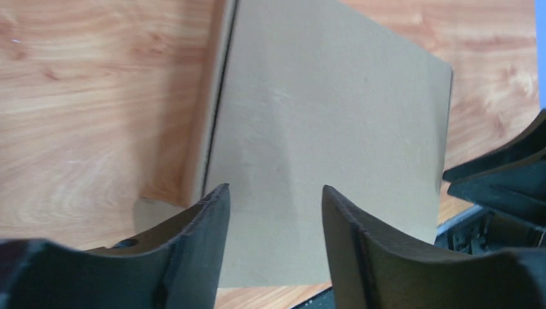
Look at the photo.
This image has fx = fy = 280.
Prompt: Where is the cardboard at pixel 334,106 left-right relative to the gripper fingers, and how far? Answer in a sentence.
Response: To line the gripper up with the cardboard at pixel 334,106, it needs to move 47 mm right.

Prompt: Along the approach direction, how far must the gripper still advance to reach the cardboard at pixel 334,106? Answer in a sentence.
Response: Ignoring sideways offset, the cardboard at pixel 334,106 is ahead of the fingertips along the gripper's axis by 96 mm.

